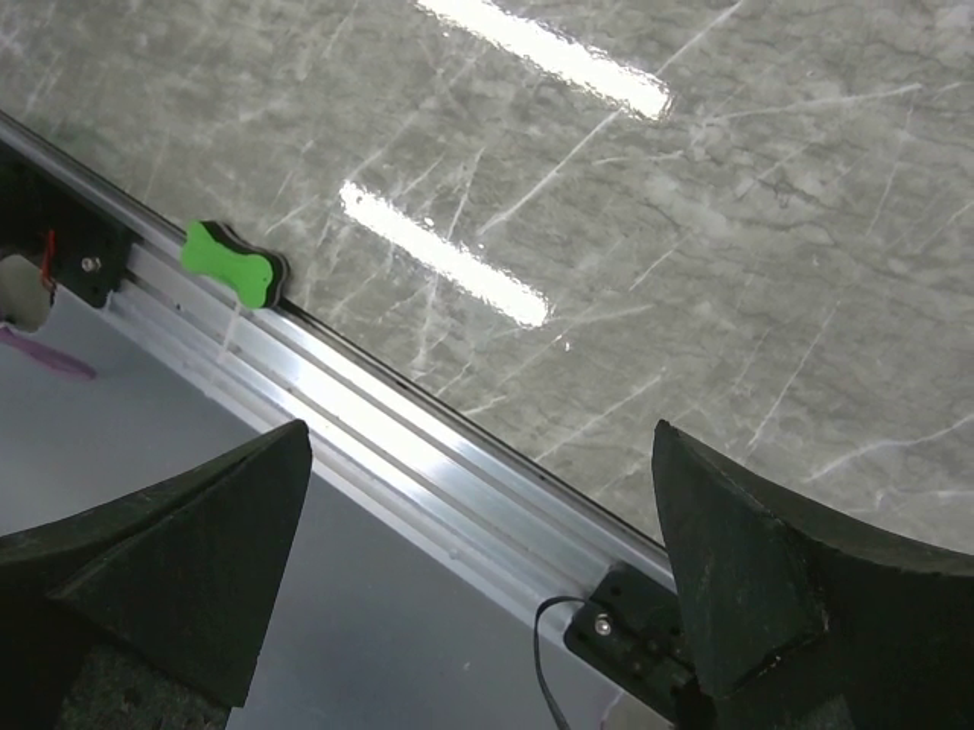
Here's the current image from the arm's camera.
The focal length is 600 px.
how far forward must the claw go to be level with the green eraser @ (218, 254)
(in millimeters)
224 mm
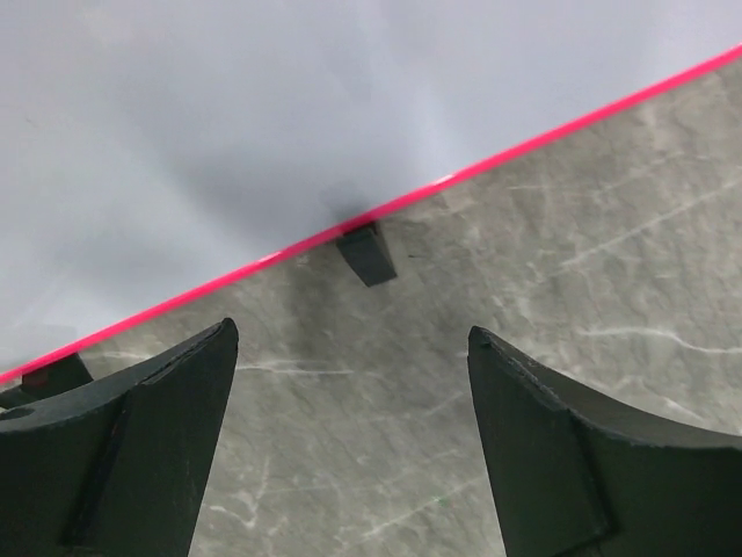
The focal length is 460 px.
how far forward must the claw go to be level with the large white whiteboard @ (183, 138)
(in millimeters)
75 mm
